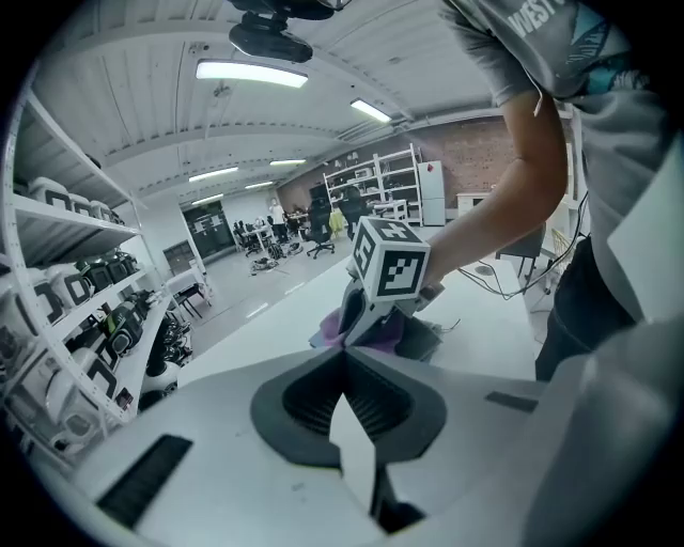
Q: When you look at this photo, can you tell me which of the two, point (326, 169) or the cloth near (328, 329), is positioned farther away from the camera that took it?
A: point (326, 169)
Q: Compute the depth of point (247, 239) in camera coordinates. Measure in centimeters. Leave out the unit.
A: 519.0
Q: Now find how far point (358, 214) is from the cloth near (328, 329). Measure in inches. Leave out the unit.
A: 85.7
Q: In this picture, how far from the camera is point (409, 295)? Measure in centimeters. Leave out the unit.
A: 18.2
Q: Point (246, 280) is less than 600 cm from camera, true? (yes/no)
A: yes
